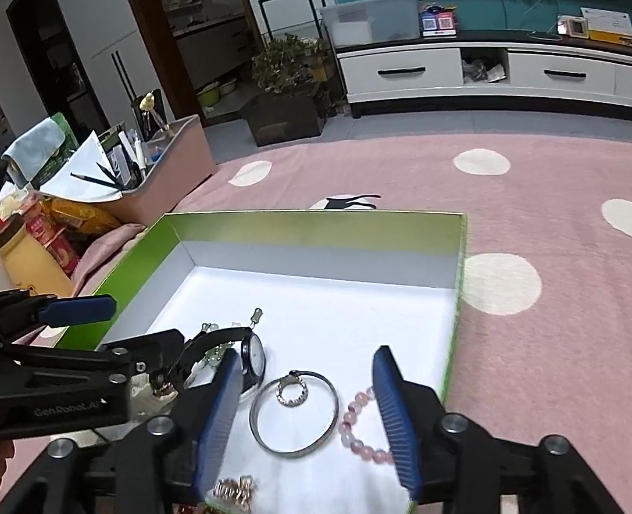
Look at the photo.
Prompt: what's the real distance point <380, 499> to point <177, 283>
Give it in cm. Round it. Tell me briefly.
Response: A string stretched from point <380, 499> to point <177, 283> would measure 28 cm.

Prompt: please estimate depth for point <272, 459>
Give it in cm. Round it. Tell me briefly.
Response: Point <272, 459> appears at a camera distance of 20 cm.

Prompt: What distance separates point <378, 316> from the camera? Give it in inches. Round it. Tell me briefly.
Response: The range from the camera to point <378, 316> is 10 in.

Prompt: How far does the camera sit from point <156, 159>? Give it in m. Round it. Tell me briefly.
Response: The z-distance from the camera to point <156, 159> is 0.53 m.

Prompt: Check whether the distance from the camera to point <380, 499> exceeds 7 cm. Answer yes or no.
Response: yes

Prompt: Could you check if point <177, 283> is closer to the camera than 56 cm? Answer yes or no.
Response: yes

